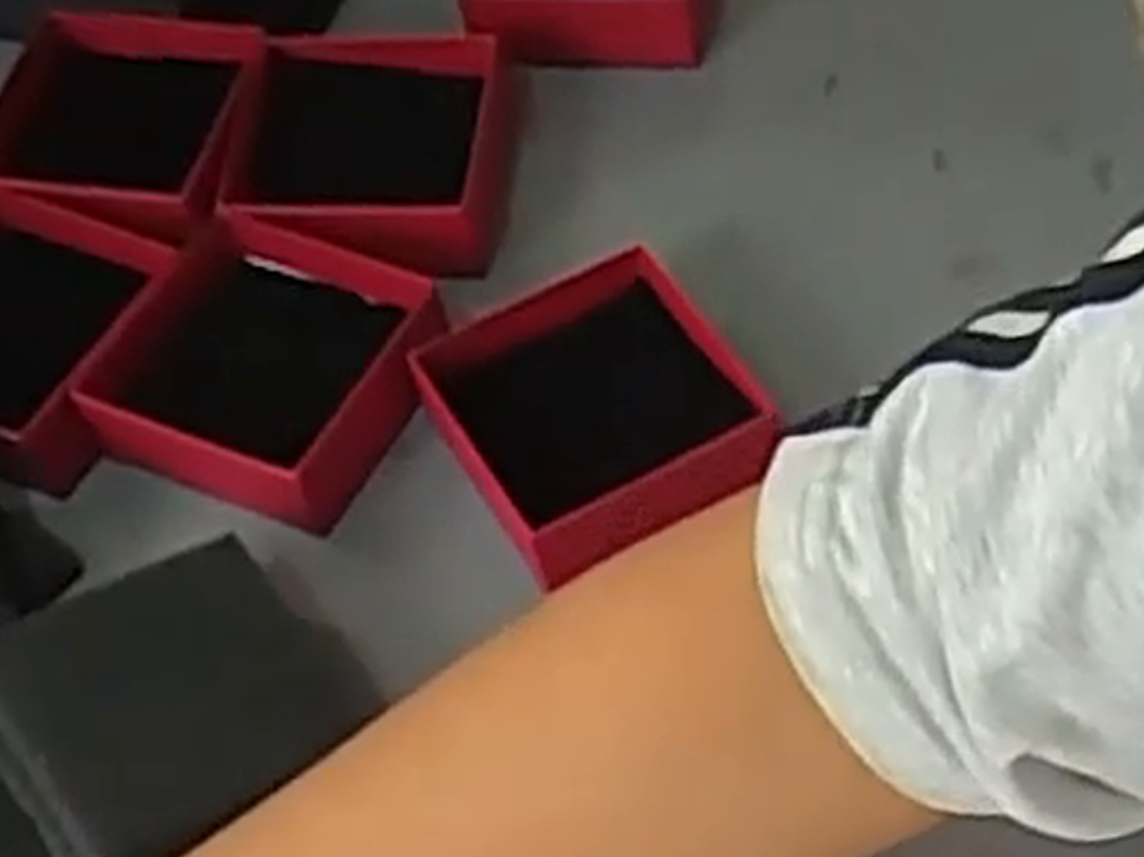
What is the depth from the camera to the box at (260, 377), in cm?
60.0
